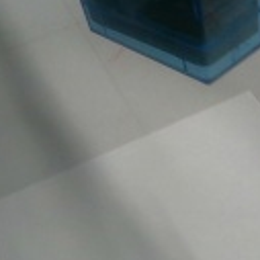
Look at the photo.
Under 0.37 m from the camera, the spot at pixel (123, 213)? Yes.
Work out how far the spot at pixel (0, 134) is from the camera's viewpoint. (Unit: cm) Maybe 23.8 cm.
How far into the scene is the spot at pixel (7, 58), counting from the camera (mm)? It's roughly 272 mm from the lens.
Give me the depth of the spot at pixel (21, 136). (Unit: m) Looks like 0.236 m.
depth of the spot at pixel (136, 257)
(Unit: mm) Looks like 190 mm.
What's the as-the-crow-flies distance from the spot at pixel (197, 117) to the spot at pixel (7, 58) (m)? Straight line: 0.124 m.
